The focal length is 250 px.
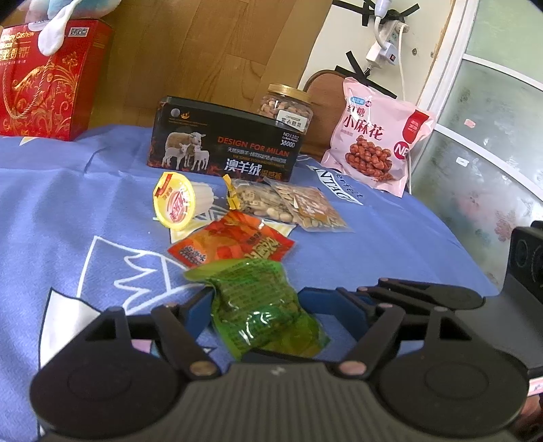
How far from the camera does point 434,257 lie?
0.343 meters

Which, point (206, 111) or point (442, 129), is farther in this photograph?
point (442, 129)

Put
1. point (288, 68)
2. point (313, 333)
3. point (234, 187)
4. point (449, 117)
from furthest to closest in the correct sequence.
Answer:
point (449, 117)
point (288, 68)
point (234, 187)
point (313, 333)

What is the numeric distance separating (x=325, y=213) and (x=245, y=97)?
338 millimetres

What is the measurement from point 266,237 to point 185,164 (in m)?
0.160

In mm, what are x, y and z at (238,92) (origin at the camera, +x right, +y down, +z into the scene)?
(-81, -288, 459)

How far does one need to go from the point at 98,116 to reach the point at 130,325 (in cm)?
46.8

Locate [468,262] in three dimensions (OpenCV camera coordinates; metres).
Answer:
(0.397, 0.061, 0.415)

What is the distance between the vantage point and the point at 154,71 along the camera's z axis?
362mm

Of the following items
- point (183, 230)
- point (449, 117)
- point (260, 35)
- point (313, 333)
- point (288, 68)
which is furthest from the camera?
point (449, 117)

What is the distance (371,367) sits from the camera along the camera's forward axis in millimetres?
56

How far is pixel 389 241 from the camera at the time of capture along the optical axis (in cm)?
32.3

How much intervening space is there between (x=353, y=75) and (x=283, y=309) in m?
0.589

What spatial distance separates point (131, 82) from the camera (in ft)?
1.160

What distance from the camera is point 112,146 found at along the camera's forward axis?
28.8cm

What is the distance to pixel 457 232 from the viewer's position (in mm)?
562

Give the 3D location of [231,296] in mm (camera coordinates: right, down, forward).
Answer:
(-26, 36, 141)

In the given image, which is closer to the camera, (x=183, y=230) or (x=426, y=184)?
(x=183, y=230)

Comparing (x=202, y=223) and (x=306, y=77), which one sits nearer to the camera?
(x=202, y=223)

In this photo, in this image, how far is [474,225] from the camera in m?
0.516

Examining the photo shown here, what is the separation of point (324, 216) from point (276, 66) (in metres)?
0.369

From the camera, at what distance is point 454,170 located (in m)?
0.564

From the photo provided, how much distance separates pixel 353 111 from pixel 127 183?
1.592 feet
